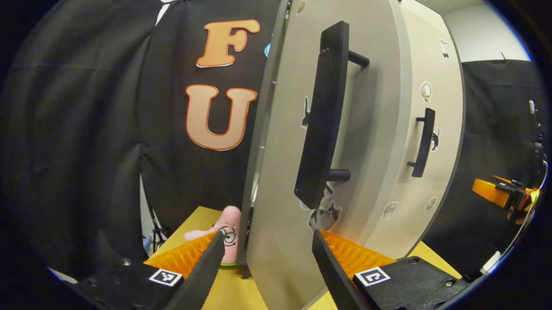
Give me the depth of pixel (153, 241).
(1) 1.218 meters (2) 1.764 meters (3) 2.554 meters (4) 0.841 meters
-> (4)
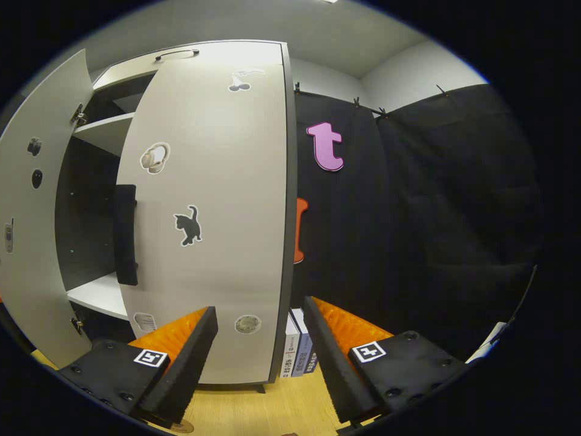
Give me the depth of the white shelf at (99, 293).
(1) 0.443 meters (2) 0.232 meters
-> (2)
